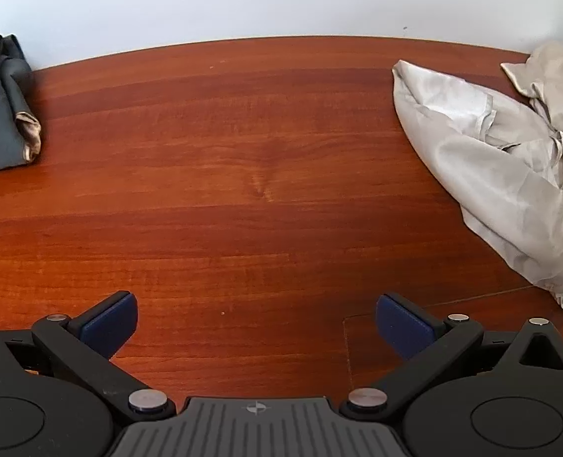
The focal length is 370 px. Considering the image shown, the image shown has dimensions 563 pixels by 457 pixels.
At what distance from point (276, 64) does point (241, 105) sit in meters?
0.111

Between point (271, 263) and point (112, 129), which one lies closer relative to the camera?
point (271, 263)

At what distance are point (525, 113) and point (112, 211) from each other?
1.961 ft

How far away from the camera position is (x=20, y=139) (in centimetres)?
39.7

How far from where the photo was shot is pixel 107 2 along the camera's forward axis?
0.478 meters

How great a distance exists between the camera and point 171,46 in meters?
0.567

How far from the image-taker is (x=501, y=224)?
0.362 m

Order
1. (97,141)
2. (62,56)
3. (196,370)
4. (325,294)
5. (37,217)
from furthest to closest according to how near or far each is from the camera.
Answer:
1. (62,56)
2. (97,141)
3. (37,217)
4. (325,294)
5. (196,370)

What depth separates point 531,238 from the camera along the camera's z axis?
347 millimetres

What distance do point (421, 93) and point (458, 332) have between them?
45.9 centimetres

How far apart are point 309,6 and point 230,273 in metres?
0.456

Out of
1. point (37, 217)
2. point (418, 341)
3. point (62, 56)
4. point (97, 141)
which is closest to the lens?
point (418, 341)

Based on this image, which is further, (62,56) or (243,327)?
(62,56)

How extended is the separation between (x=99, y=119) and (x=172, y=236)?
0.242 meters

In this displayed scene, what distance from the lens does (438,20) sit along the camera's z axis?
1.817 feet

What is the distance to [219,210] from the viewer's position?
39.1 cm

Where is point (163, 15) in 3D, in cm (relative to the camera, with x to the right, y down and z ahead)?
(-19.3, -35.2, 51.9)

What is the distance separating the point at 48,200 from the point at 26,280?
111 mm

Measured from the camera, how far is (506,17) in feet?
1.749

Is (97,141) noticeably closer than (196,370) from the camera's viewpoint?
No

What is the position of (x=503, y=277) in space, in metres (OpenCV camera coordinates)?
(0.240, 0.056, 0.348)

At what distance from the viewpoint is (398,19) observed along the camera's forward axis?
0.554 metres

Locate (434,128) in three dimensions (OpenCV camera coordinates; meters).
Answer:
(0.185, -0.118, 0.410)
